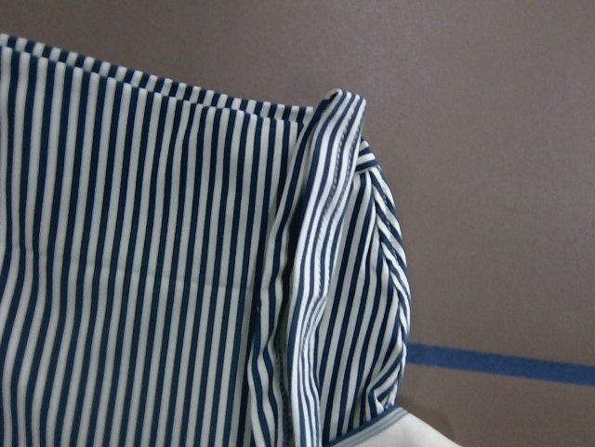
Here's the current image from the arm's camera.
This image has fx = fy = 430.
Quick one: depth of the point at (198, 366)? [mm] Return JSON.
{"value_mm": 183}
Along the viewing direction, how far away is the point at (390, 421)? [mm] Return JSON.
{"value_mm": 186}
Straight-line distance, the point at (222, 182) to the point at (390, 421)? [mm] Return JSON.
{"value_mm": 127}
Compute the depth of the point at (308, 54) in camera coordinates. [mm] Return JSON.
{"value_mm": 207}
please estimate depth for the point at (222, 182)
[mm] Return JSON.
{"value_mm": 188}
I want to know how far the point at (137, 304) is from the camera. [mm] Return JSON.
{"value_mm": 181}
